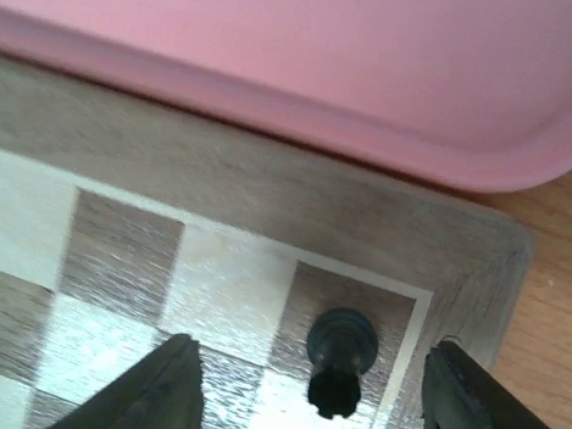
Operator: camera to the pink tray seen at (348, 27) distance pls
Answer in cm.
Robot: Approx. 13.0 cm
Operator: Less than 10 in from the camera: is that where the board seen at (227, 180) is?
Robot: Yes
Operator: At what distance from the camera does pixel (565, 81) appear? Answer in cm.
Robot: Approx. 12.2 cm
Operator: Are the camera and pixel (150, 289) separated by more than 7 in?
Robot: No
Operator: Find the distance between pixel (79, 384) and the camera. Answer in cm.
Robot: Approx. 13.6 cm
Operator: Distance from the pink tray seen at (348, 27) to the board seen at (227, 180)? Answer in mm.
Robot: Approx. 55 mm
